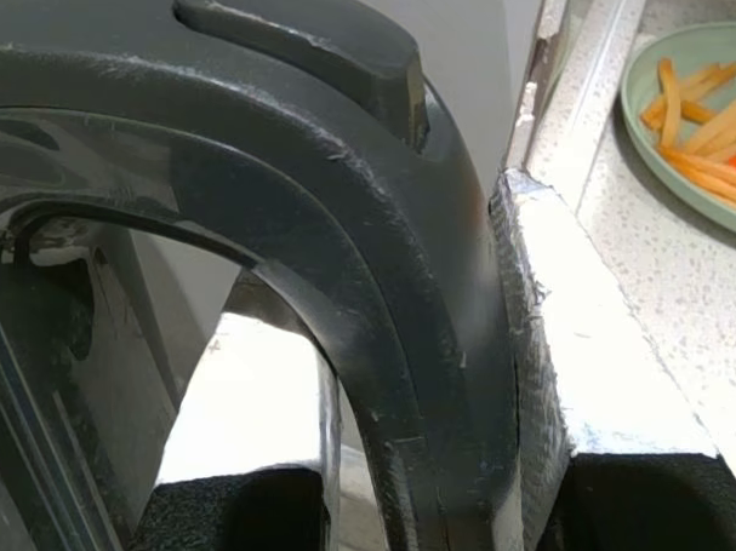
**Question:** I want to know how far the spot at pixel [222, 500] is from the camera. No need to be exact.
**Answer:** In camera coordinates, the spot at pixel [222, 500] has a depth of 0.07 m.

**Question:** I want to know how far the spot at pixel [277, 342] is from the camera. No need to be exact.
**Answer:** In camera coordinates, the spot at pixel [277, 342] has a depth of 0.09 m.

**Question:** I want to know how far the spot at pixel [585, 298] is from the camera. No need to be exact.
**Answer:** In camera coordinates, the spot at pixel [585, 298] has a depth of 0.09 m.

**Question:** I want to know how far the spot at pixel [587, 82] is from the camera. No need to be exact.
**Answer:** In camera coordinates, the spot at pixel [587, 82] has a depth of 0.42 m.

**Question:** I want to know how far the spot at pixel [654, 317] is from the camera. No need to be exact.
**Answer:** In camera coordinates, the spot at pixel [654, 317] has a depth of 0.37 m.

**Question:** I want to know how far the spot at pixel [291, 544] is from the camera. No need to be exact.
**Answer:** In camera coordinates, the spot at pixel [291, 544] has a depth of 0.07 m.

